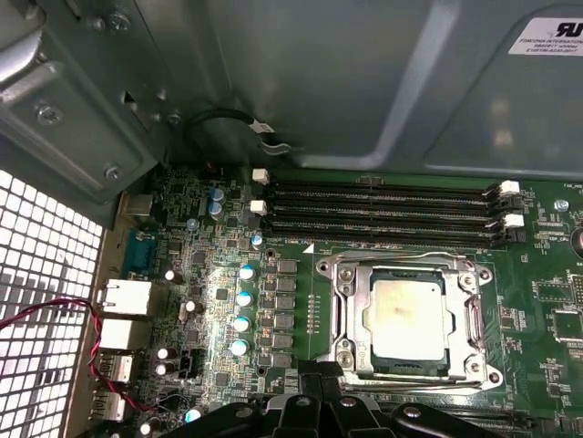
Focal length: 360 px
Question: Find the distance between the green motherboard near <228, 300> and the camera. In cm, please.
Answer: It's about 20.9 centimetres away.

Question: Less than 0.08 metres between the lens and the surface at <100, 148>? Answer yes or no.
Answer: no

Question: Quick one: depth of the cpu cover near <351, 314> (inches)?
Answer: That's 7.9 inches.

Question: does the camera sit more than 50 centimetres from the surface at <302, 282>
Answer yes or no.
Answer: no

